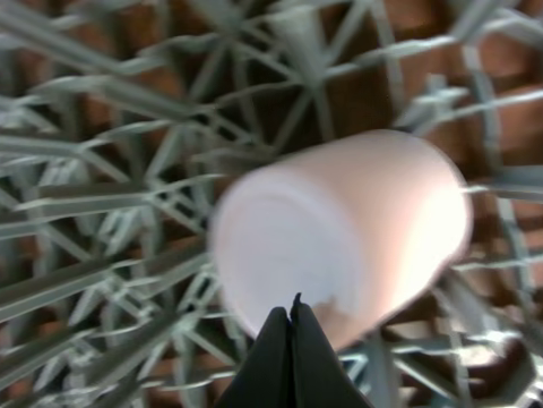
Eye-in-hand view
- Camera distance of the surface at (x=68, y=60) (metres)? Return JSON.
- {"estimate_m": 0.182}
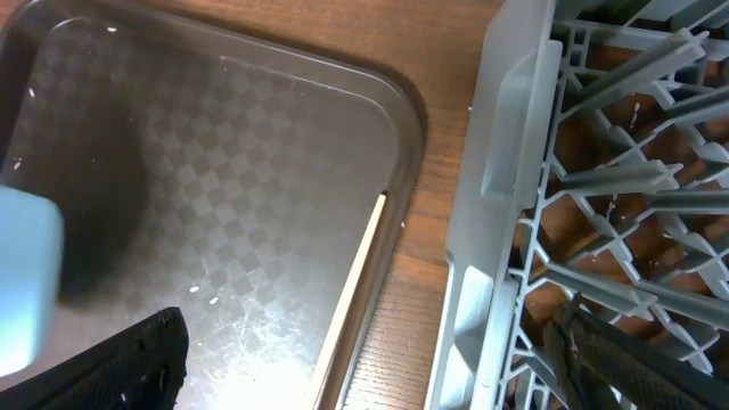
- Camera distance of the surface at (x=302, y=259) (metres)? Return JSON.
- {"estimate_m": 0.246}
